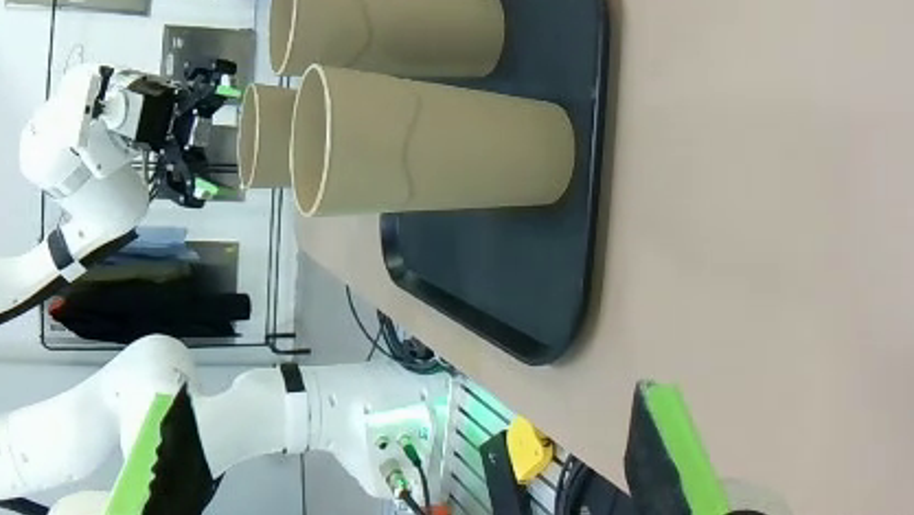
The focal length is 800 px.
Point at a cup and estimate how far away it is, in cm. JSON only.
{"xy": [353, 16], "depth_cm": 51.1}
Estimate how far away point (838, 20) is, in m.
0.292
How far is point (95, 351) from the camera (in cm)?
405.9
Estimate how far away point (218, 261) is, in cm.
406.9
